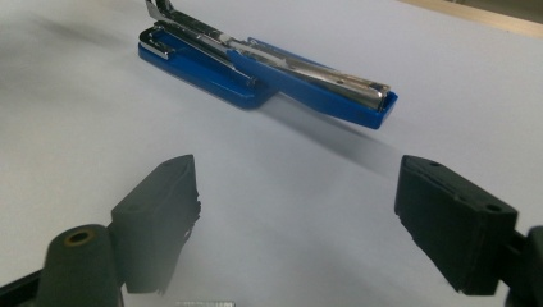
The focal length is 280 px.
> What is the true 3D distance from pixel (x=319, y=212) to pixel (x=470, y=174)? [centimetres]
Straight-line distance, pixel (x=319, y=212) to pixel (x=470, y=174): 9.6 centimeters.
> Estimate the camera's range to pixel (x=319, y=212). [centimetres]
In camera coordinates, pixel (x=319, y=212) has a depth of 14.8 centimeters.
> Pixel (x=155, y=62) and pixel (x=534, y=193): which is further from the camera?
Of pixel (x=155, y=62) and pixel (x=534, y=193), the camera is farther from pixel (x=155, y=62).
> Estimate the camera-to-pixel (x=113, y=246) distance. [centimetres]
The camera is separated from pixel (x=113, y=246) by 6.5 centimeters.
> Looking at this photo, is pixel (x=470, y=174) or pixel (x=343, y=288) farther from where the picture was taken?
Comparing how far pixel (x=470, y=174) and pixel (x=343, y=288) are from the camera, the farther is pixel (x=470, y=174).
